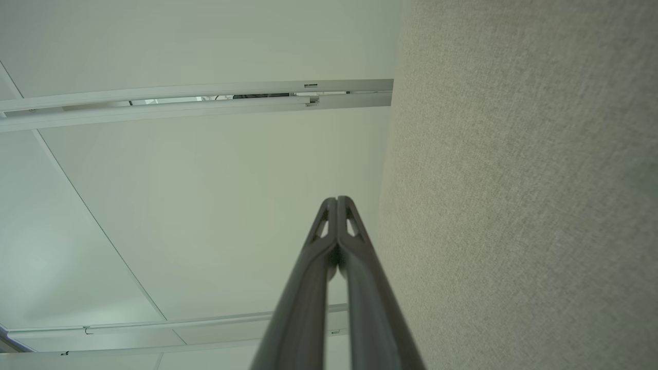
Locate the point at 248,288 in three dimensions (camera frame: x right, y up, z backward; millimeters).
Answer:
(-338, -446, -1080)

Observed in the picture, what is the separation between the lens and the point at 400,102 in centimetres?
34.7

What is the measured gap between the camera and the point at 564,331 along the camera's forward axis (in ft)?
0.43

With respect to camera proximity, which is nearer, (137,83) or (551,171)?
(551,171)

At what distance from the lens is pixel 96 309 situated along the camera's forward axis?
1063mm

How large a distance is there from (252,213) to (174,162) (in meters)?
0.29

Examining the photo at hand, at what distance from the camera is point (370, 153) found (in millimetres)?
799

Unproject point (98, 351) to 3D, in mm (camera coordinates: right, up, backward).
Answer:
(-1029, -754, -1077)

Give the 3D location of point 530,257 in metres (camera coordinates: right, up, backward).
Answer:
(0.124, -0.045, -0.150)

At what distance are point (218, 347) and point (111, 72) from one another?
3.877 ft

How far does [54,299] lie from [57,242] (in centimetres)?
37.0

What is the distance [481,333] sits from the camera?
0.20 metres

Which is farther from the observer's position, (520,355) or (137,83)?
(137,83)

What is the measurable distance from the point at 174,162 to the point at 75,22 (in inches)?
15.25

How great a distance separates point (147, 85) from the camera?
2.082 feet

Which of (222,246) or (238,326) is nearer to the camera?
(222,246)

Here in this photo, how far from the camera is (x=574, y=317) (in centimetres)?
12.6

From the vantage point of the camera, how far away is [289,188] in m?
0.84

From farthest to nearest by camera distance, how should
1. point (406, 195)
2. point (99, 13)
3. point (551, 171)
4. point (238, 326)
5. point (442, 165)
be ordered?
point (238, 326) → point (99, 13) → point (406, 195) → point (442, 165) → point (551, 171)

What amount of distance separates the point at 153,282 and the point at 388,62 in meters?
1.18

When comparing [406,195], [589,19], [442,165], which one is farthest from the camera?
[406,195]

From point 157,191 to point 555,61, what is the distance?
93.7cm

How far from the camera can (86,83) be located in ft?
2.01
